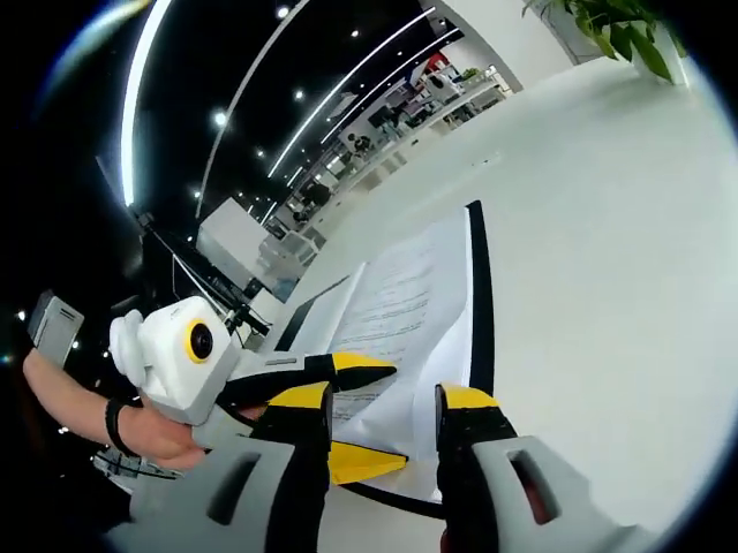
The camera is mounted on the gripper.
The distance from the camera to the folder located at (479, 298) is 17.4 centimetres.
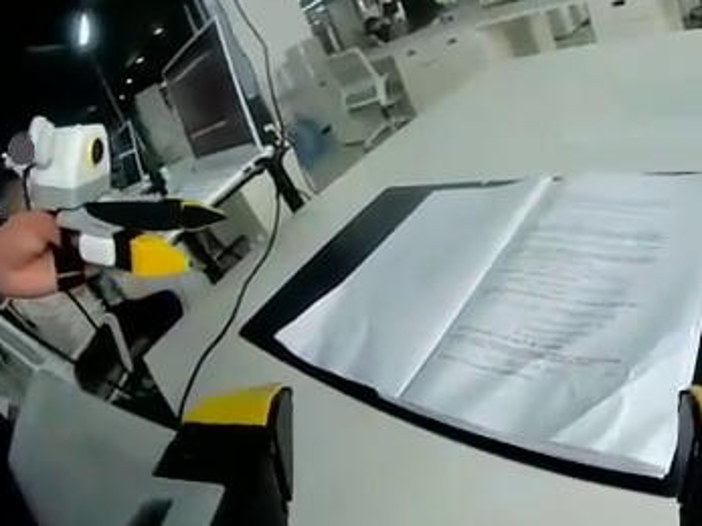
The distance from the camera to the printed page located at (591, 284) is 27.9 centimetres.
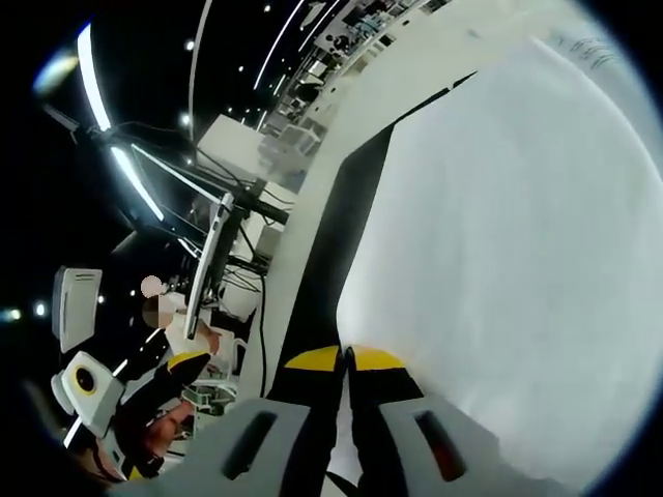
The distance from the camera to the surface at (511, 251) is 6.3 centimetres.
